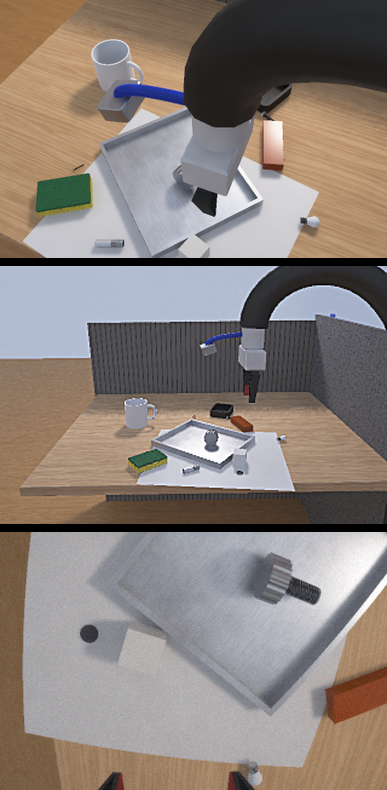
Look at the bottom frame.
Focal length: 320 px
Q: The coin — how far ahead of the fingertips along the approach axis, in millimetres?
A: around 190 millimeters
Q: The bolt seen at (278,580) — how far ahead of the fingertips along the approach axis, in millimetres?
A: around 146 millimeters
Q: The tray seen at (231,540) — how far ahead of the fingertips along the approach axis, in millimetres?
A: around 193 millimeters
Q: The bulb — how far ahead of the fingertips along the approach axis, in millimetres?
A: around 178 millimeters
